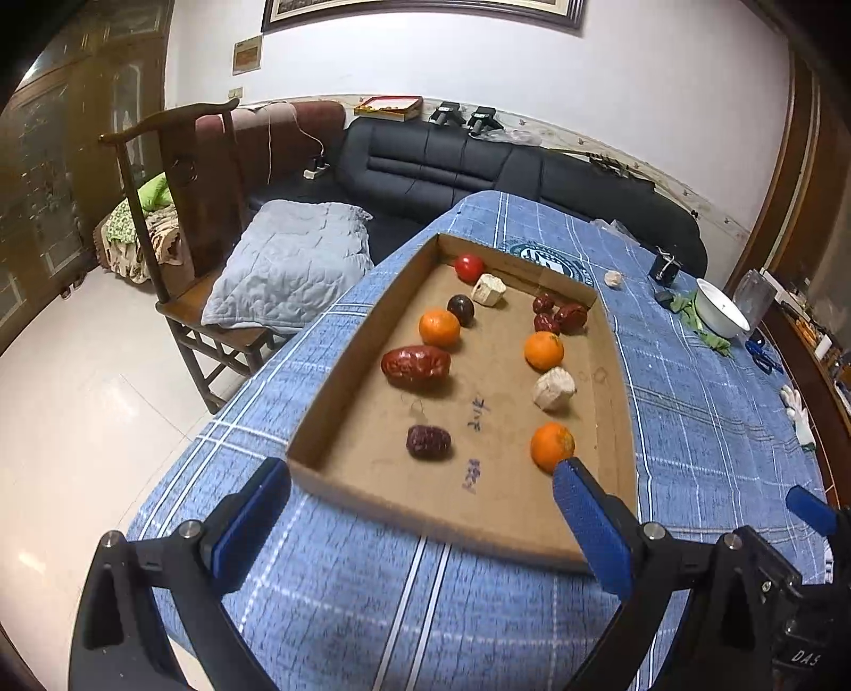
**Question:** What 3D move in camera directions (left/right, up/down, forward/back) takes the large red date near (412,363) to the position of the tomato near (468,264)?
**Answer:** right 0.06 metres, up 0.11 metres and forward 0.12 metres

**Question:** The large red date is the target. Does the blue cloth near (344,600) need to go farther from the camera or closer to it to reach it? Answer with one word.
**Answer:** farther

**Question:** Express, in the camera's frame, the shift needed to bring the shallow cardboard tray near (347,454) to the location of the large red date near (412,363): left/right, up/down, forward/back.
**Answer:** right 0.04 metres, up 0.06 metres and forward 0.03 metres

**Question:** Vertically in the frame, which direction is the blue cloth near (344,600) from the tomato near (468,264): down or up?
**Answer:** down

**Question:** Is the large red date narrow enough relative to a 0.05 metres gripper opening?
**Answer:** yes

